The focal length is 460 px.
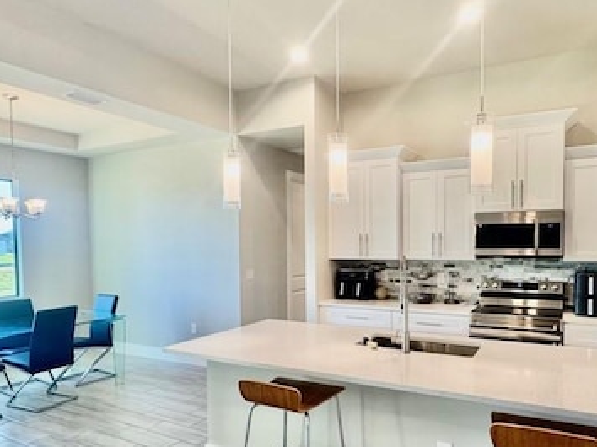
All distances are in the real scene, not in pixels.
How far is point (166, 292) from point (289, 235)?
1716 mm

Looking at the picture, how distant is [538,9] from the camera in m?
3.20

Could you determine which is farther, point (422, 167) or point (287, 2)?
point (422, 167)

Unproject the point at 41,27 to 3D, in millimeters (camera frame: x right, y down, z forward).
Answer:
(-1682, -1271, 3323)

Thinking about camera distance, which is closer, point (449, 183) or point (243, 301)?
point (449, 183)

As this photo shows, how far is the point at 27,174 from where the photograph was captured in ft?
20.3

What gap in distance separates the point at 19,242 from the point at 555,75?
6312 millimetres

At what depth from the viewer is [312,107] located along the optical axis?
14.9ft

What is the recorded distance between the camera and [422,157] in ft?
15.1

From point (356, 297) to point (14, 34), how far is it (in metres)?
3.38

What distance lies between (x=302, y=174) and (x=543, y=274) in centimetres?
326

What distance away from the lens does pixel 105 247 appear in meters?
6.62

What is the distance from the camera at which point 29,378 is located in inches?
191

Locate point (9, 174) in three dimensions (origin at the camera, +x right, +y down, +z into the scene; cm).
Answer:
(-350, -55, 600)

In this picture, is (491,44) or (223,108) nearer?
(491,44)

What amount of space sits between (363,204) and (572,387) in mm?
2982

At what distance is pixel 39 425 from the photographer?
3.79 m

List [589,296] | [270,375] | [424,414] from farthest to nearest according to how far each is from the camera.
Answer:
[589,296], [270,375], [424,414]

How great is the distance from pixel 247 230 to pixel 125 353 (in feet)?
8.16

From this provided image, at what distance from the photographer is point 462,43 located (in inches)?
148

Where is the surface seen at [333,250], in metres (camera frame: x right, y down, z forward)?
(0.37, 0.30, 4.66)

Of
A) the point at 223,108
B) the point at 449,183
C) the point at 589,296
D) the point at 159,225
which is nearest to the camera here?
the point at 589,296

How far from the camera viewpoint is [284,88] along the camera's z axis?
187 inches
